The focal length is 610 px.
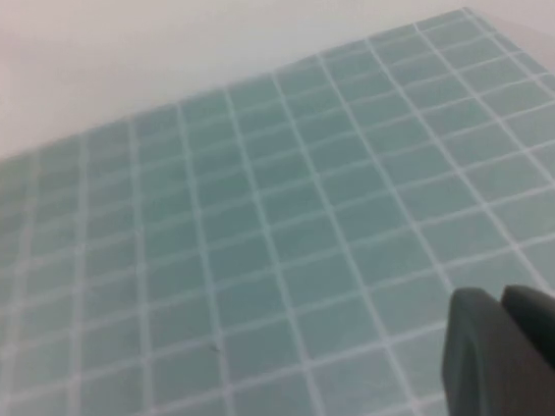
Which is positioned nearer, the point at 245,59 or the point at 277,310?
the point at 277,310

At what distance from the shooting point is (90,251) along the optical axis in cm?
48.7

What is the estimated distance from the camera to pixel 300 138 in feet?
1.778

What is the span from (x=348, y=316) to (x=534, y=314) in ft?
0.945

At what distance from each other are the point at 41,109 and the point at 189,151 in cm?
17.7

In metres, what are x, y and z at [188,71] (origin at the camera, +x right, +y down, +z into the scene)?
(-0.091, -0.140, 0.633)

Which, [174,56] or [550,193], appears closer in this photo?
[550,193]

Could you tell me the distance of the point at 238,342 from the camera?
389mm

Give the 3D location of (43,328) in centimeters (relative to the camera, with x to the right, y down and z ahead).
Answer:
(-16.7, 8.6, 43.5)

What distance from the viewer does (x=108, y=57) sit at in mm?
608

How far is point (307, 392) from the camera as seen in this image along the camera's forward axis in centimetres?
35.2

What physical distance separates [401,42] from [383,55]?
0.091 feet

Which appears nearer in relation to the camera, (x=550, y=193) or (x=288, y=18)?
(x=550, y=193)

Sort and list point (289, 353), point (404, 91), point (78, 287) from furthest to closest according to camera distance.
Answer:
point (404, 91) → point (78, 287) → point (289, 353)

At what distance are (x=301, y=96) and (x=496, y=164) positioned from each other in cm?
20.5

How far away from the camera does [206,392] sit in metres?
0.367

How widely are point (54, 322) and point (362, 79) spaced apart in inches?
13.86

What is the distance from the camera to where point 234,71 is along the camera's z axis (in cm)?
64.3

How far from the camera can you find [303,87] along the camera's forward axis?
60.5 centimetres

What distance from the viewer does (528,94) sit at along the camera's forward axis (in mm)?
519

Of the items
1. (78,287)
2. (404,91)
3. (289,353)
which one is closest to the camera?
(289,353)

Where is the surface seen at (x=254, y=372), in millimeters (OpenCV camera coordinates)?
(-14, 100, 370)

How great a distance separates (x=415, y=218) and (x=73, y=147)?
35.8 cm
